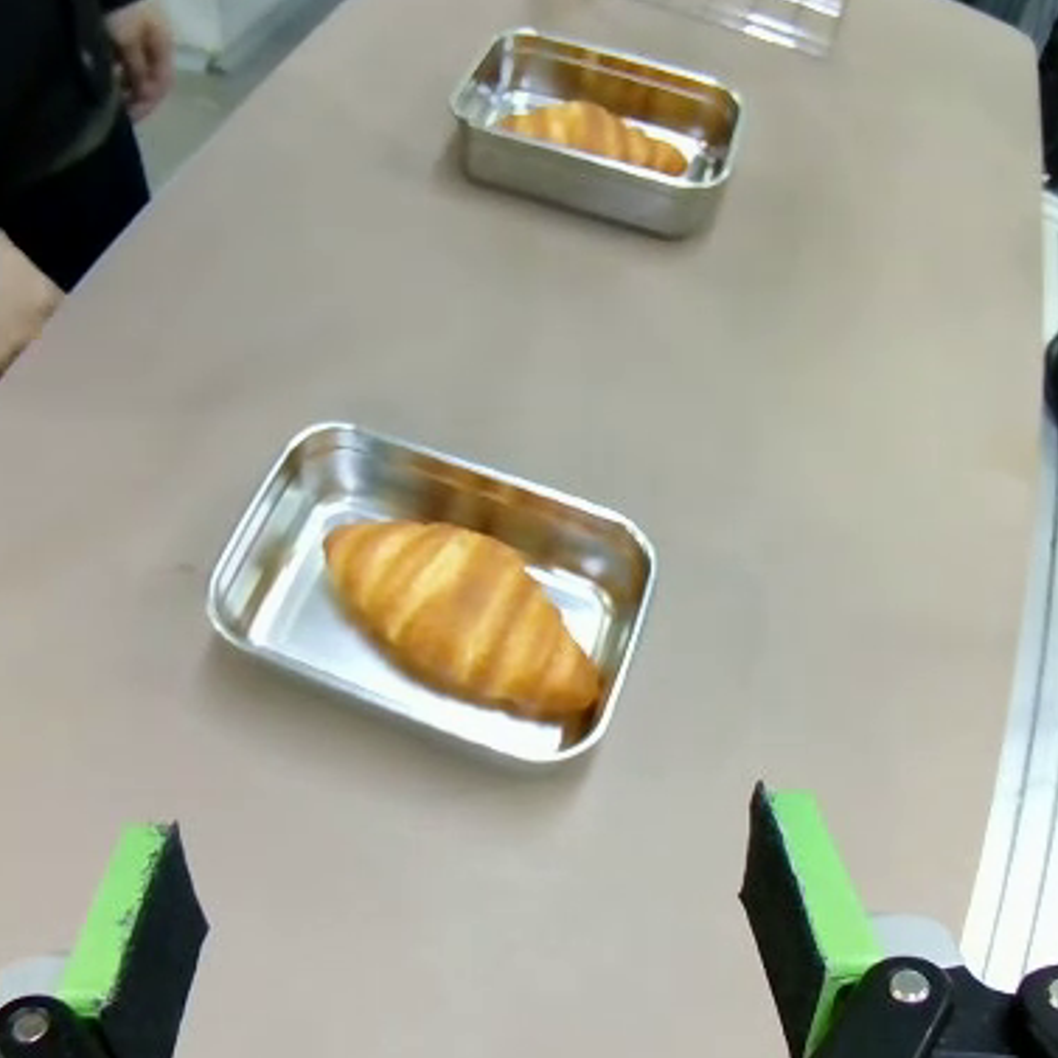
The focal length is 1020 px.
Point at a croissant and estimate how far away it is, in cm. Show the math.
Pixel: (450, 601)
Edges: (379, 523), (554, 717)
Span in the image = sqrt((554 - 379)^2 + (717 - 523)^2) = 261 px
Real span ≈ 12.3 cm
Distance = focal length * real span / span in the image = 1020 * 12.3 / 261 = 48.1 cm
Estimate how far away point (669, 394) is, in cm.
57.8
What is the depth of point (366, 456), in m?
0.499
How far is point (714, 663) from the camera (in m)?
0.494
